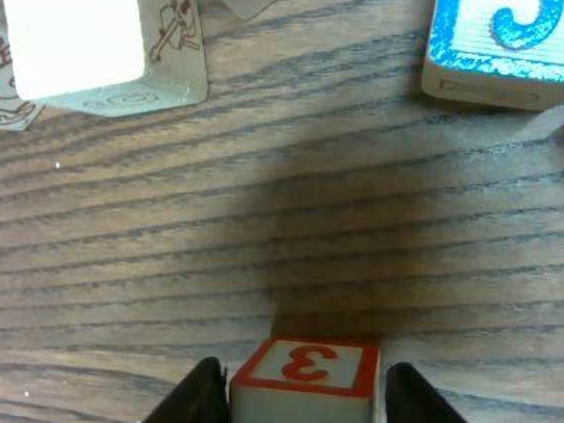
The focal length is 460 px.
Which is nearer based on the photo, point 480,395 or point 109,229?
point 480,395

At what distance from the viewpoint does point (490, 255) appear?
4.22 inches

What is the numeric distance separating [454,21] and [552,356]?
82mm

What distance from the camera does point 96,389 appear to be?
13.8 cm

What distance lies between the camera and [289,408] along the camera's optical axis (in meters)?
0.090

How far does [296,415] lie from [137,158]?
80 millimetres

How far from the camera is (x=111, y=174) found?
5.19 inches

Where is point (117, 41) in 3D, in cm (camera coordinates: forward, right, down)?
(9.4, -3.3, -3.4)

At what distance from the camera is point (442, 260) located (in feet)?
0.361

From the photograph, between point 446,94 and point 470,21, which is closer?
point 470,21

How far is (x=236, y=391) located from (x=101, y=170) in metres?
0.075

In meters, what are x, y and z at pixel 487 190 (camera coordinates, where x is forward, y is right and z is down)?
(0.106, 0.050, -0.005)

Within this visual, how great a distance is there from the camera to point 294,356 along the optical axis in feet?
0.349

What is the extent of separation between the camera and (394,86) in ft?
0.362

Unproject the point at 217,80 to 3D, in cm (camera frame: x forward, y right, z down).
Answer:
(12.2, -1.7, -3.4)

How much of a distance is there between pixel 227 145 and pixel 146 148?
0.023 m

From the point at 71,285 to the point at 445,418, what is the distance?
0.369 feet

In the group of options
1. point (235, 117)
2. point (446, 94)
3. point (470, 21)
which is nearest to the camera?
point (470, 21)

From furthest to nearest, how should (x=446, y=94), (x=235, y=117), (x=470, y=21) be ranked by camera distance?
(x=235, y=117), (x=446, y=94), (x=470, y=21)

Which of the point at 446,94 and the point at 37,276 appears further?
the point at 37,276

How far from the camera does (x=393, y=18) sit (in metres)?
0.109

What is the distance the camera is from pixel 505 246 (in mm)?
106
